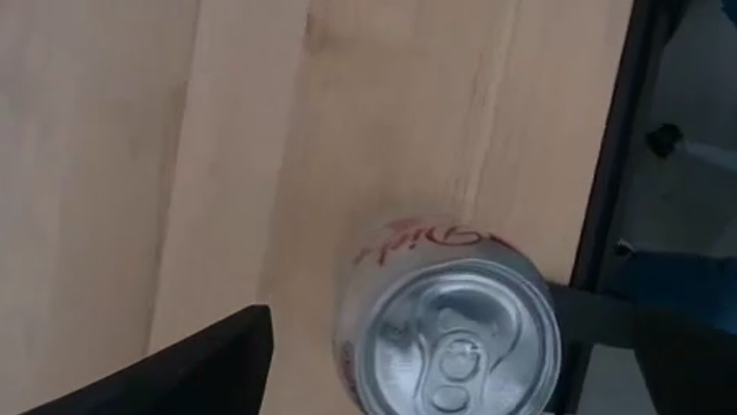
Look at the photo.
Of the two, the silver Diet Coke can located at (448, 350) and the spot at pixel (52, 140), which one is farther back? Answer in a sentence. Of the silver Diet Coke can located at (448, 350) and the spot at pixel (52, 140), the camera is farther from the spot at pixel (52, 140).
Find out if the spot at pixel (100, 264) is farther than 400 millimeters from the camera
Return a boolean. false
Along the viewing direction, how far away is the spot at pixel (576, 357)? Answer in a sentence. The spot at pixel (576, 357) appears at a camera distance of 271 millimeters.
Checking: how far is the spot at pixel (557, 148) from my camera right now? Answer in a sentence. The distance from the camera to the spot at pixel (557, 148) is 261 millimeters.
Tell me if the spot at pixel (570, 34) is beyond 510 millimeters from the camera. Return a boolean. false
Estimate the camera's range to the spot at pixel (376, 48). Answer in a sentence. The picture puts the spot at pixel (376, 48) at a depth of 252 millimeters.
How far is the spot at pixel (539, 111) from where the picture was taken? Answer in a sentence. The camera sees the spot at pixel (539, 111) at a depth of 259 millimeters.
